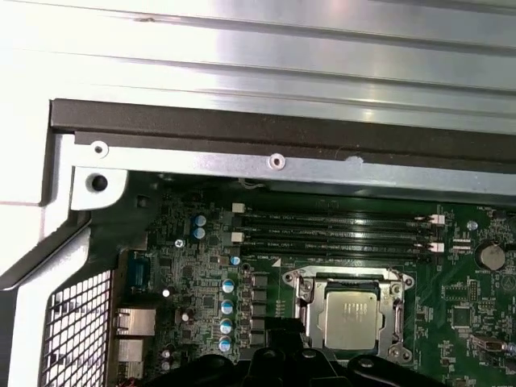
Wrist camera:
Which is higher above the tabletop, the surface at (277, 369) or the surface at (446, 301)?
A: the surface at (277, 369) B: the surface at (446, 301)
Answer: A
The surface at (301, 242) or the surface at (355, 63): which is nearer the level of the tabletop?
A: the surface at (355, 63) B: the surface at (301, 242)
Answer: A
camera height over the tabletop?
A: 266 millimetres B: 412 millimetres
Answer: A
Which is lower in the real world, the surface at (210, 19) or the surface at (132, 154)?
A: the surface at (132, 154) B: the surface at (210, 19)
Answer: B
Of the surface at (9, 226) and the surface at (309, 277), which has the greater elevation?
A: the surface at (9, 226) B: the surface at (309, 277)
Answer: A
